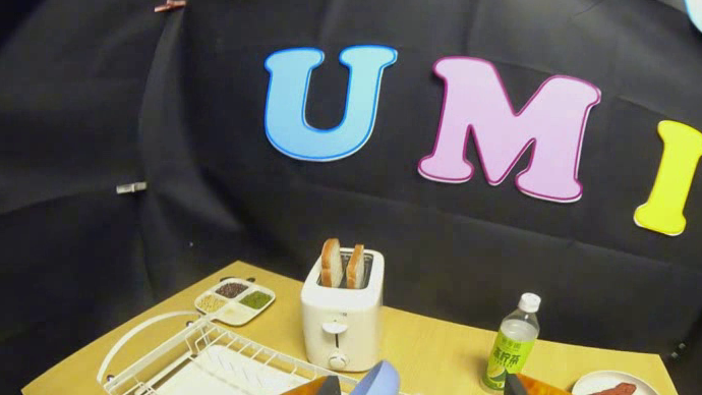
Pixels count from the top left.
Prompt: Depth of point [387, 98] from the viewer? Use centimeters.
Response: 66.4 cm

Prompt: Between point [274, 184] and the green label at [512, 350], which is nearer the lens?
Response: The green label at [512, 350]

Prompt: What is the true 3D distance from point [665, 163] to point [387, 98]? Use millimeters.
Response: 630 mm

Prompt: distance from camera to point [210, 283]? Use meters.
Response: 0.739 m

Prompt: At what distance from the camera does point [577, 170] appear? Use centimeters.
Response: 55.6 cm

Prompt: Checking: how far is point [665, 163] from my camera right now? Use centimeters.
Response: 47.6 cm

